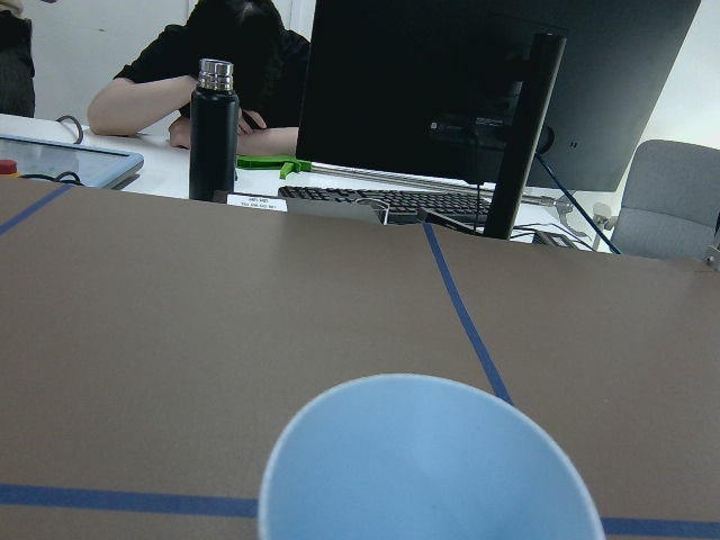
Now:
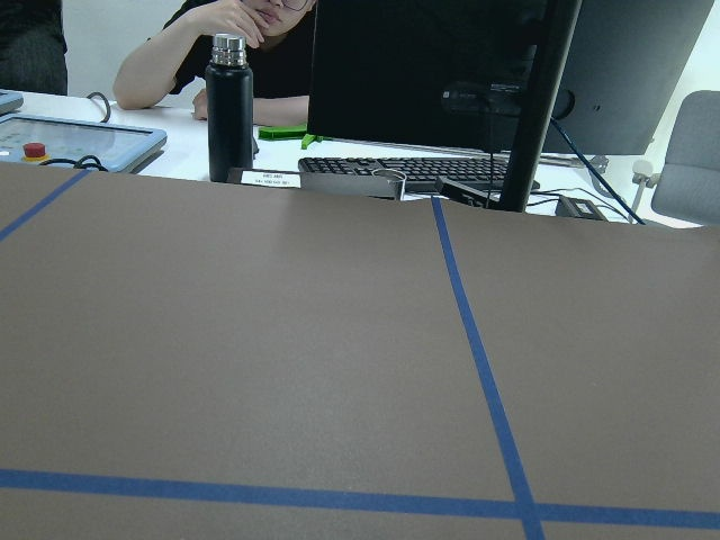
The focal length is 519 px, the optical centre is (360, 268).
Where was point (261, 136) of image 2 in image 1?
[239, 165]
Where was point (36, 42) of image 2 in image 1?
[5, 65]
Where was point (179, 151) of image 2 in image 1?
[155, 175]
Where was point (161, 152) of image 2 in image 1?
[136, 176]
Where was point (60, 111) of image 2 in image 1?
[30, 132]
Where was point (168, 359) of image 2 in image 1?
[171, 370]
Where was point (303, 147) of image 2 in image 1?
[281, 177]
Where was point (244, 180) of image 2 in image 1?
[230, 202]
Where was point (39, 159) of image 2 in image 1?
[11, 175]
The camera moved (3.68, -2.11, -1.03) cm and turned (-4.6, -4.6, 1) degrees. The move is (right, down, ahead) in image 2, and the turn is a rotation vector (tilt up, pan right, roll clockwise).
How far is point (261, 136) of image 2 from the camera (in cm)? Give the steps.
Match in image 1: (239, 165)
Lens distortion: small
With the camera's turn undone = (239, 165) rotated by (4.6, 4.6, -1) degrees = (278, 125)
Parallax in x = 278 - 261 = 17 px
Pixels from centre = 278 - 360 = -82 px
Depth = (focal length * move right - pixels from centre * move ahead) / parallax = (519 * 3.68 - (-82) * (-1.03)) / 17 = (1909.92 - 84.46) / 17 = 1825.46 / 17 = 107.4 cm
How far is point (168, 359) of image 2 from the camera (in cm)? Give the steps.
Match in image 1: (171, 370)
Lens distortion: small
With the camera's turn undone = (171, 370) rotated by (4.6, 4.6, -1) degrees = (220, 328)
Parallax in x = 220 - 168 = 52 px
Pixels from centre = 220 - 360 = -140 px
Depth = (focal length * move right - pixels from centre * move ahead) / parallax = (519 * 3.68 - (-140) * (-1.03)) / 52 = (1909.92 - 144.2) / 52 = 1765.72 / 52 = 34.0 cm
